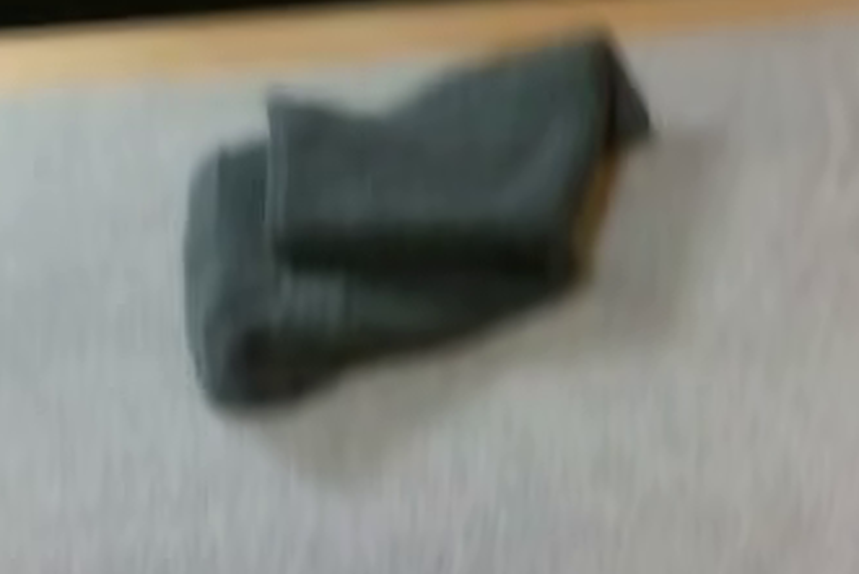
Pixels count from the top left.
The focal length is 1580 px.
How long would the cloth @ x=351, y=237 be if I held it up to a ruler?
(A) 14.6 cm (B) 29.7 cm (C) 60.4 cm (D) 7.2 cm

A

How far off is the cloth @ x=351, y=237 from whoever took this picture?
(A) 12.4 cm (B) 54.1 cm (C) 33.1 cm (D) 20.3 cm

B

